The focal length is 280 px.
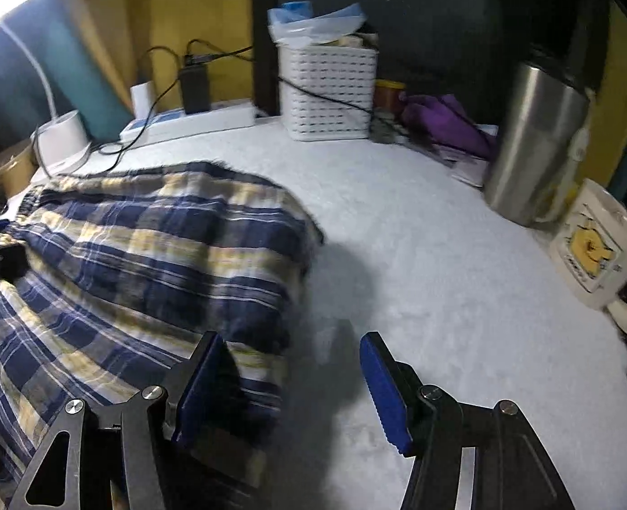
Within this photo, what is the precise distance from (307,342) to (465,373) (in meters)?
0.09

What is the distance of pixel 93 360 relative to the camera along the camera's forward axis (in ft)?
0.32

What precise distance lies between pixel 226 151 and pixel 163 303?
22.4cm

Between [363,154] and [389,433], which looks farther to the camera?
[363,154]

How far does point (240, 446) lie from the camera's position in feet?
0.28

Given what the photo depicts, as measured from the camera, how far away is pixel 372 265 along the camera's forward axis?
177mm

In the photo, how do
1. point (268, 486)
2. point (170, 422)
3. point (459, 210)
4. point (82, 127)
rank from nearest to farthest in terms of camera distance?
point (170, 422), point (268, 486), point (459, 210), point (82, 127)

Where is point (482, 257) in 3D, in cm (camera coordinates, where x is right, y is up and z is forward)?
(13.2, -0.1, 18.7)

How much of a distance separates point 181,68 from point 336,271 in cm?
33.2

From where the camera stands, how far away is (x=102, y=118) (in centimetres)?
28.3

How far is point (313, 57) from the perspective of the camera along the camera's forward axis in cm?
23.1

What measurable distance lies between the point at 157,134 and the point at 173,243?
0.28 m

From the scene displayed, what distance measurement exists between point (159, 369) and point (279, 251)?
0.08 meters

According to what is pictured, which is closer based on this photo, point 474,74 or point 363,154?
point 363,154

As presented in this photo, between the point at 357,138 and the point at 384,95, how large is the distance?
0.351 feet

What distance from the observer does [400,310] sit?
0.15 m

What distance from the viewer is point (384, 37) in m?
0.31

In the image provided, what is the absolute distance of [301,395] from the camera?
0.12 meters

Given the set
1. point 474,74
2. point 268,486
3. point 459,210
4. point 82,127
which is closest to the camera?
point 268,486

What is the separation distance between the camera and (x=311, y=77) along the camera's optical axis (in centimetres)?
24.8

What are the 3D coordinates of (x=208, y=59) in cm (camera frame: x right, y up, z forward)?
(-12.9, 25.4, 27.4)

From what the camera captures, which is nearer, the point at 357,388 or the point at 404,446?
the point at 404,446

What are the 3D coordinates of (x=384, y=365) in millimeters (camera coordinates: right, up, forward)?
(25, -38, 90)
